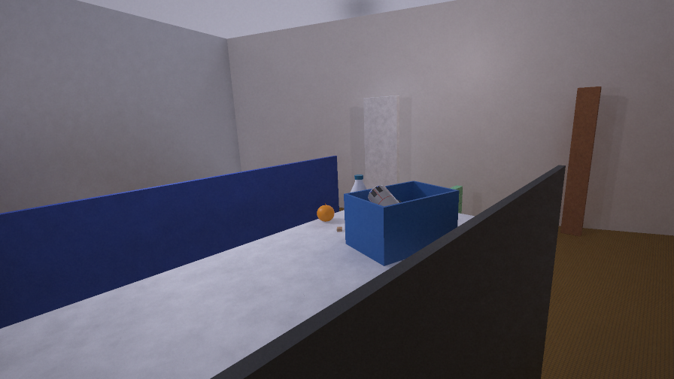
Give me the range from the camera to the spot at pixel (x=345, y=207). Measure in centimeters. About 104.9 centimetres
For this image, determine the depth of the spot at pixel (x=189, y=316). Measure in centimeters. About 72.4 centimetres
Length of the straight line joining the spot at pixel (x=172, y=352) and the spot at pixel (x=350, y=241) (centimeters)? About 58.0 centimetres
Give me the direct distance from the spot at pixel (x=484, y=301) to the spot at pixel (x=439, y=230). Measure in centimeters. About 37.1 centimetres
Give the depth of the spot at pixel (x=350, y=241) relative to the camera. Measure in centimeters. About 105.7 centimetres
How far from the camera would you say the spot at pixel (x=172, y=352) is (centimeters)? About 61.4 centimetres
Looking at this photo, what's the depth of the spot at pixel (x=484, y=301) (centimeters)? About 65.4 centimetres
